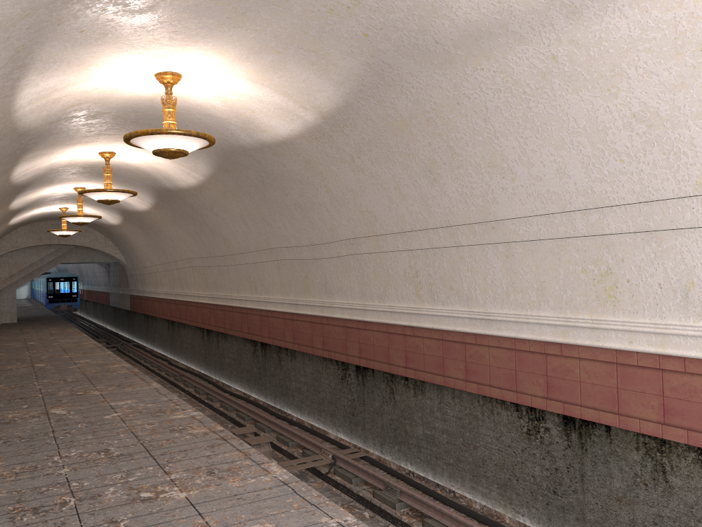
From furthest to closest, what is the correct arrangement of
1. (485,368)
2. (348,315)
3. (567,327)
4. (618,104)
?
(348,315), (485,368), (567,327), (618,104)

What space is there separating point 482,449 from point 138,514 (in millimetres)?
3918

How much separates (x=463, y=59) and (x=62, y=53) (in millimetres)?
3490

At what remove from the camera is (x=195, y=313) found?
16843 millimetres

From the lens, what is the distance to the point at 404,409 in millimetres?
8213

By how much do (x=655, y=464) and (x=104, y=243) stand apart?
76.4 ft

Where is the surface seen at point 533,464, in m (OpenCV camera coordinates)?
(1.86, 2.05, 6.22)

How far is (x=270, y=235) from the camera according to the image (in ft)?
36.8

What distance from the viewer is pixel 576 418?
18.8ft

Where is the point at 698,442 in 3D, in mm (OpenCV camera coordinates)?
(2639, 1360, 4611)

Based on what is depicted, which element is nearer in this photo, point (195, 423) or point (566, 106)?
point (566, 106)

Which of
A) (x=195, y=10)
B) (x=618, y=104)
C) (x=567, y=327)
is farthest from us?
(x=567, y=327)

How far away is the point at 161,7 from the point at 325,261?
525 centimetres

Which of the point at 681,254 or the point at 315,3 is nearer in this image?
the point at 681,254

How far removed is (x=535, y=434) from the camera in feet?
20.3

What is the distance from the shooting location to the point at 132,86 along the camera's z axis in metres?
7.20

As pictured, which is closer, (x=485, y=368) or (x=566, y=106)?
(x=566, y=106)

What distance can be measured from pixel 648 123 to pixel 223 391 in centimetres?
1161

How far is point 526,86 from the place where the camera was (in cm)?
496

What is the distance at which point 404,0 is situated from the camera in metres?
4.75

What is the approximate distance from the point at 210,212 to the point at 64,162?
2.98m

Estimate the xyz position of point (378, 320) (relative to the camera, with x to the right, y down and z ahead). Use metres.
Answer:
(0.38, 0.80, 8.49)

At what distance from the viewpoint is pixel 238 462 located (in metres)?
5.56
